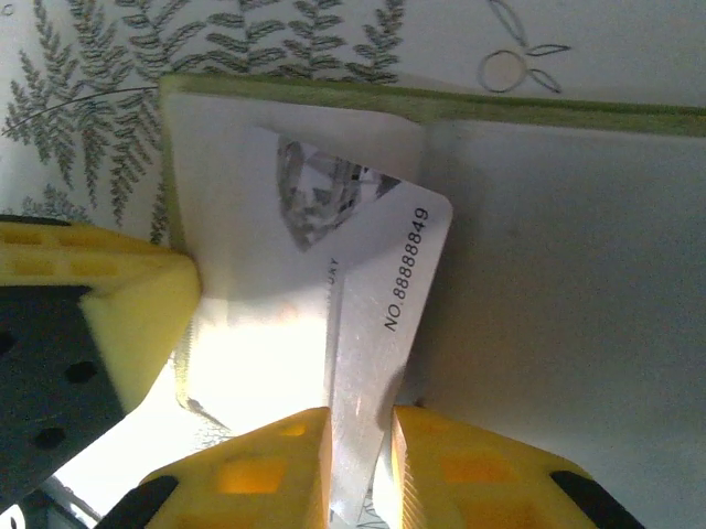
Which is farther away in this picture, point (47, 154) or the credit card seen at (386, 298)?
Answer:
Point (47, 154) is more distant.
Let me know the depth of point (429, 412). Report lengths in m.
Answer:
I'd estimate 0.085m.
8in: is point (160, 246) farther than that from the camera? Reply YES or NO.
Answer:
NO
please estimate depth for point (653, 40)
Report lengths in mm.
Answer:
I'd estimate 72mm.
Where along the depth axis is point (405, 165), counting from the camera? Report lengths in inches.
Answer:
Approximately 3.7in.
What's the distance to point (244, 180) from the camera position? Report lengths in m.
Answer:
About 0.110m from the camera.
